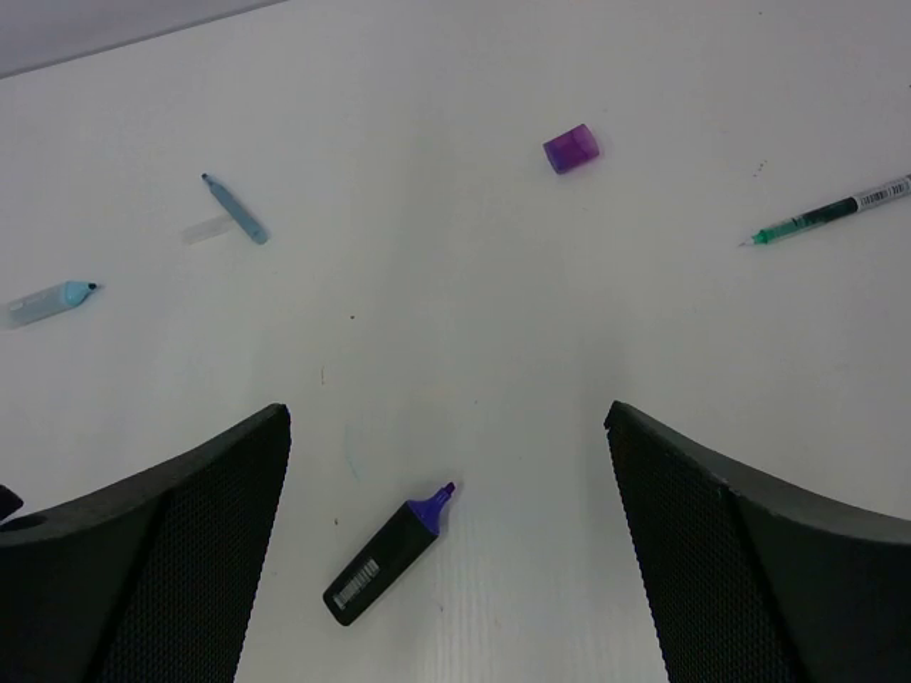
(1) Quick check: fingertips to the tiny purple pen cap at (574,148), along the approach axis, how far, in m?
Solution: 0.262 meters
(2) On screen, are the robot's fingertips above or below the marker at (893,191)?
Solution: below
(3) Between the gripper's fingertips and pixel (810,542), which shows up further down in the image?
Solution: pixel (810,542)
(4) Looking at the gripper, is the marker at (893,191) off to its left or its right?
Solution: right
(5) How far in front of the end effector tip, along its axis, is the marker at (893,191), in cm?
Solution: 18.5 centimeters
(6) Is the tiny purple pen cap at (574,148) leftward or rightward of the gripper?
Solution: right
